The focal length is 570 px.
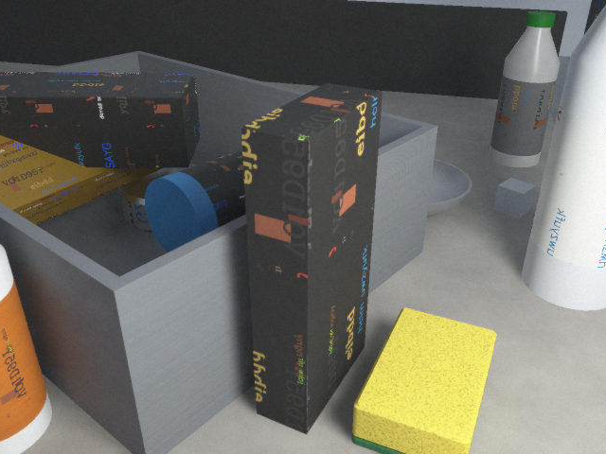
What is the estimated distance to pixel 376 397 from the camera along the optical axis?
32.3 centimetres

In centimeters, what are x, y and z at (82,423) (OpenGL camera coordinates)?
(-13.2, -11.8, -34.9)

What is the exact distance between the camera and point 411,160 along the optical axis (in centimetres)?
44.5

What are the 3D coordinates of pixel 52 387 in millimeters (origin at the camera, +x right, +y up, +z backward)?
(-161, -103, -375)

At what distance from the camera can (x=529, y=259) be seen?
18.31 inches

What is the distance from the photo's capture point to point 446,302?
1.488 ft

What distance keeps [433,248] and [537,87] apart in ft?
0.846

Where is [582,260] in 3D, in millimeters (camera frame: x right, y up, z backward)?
(210, -25, -424)

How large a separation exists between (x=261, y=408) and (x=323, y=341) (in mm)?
61

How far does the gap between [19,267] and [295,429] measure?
0.612 ft

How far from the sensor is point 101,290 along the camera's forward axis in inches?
10.68

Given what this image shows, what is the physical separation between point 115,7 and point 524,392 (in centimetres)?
99.5

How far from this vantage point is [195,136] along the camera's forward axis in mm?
540

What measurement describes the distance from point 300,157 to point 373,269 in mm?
218

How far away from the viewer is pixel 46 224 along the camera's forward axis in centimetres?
55.8

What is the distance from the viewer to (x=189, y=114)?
512 mm

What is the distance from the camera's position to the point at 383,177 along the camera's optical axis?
1.379ft

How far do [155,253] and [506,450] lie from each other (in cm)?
32.5
